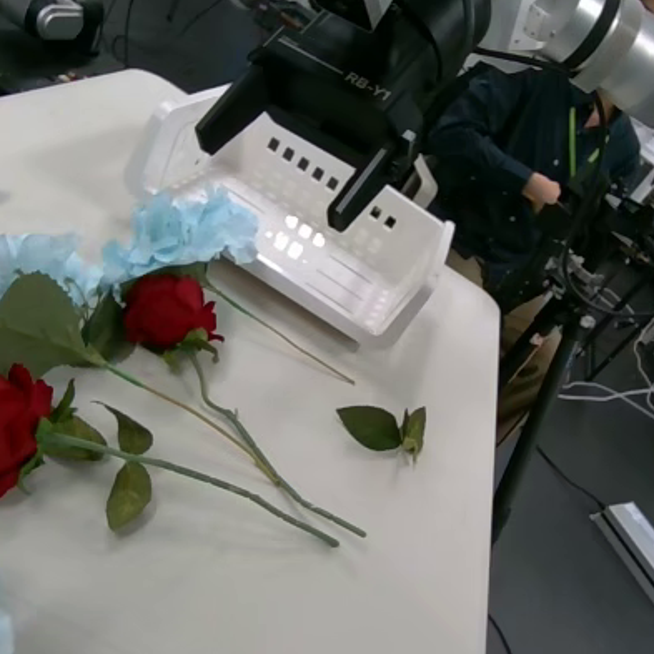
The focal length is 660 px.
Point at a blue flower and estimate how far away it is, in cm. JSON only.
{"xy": [162, 232], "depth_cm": 60.1}
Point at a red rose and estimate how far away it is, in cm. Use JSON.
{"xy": [12, 411], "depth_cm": 40.7}
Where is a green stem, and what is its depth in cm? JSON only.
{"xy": [233, 420], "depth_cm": 58.9}
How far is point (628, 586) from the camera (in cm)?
216.3
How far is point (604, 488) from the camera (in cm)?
256.4
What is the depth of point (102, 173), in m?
0.771
